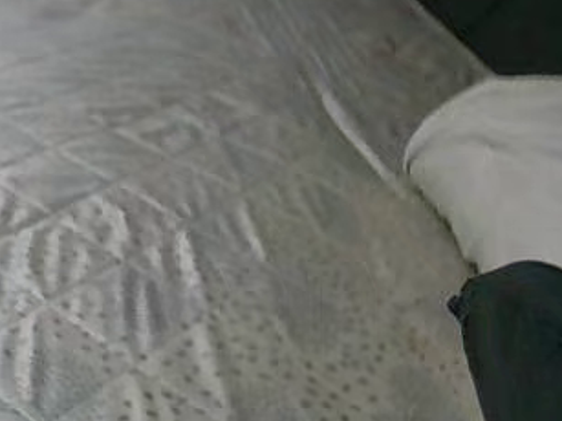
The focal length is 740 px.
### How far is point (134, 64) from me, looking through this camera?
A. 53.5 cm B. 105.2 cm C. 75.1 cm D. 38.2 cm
B

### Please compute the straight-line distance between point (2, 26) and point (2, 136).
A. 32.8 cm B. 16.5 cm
A

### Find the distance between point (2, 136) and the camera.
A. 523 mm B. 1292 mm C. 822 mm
C

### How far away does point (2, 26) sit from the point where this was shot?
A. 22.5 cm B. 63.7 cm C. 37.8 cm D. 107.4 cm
D

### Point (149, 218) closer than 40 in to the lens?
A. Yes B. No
A

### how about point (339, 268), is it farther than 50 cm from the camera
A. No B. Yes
B

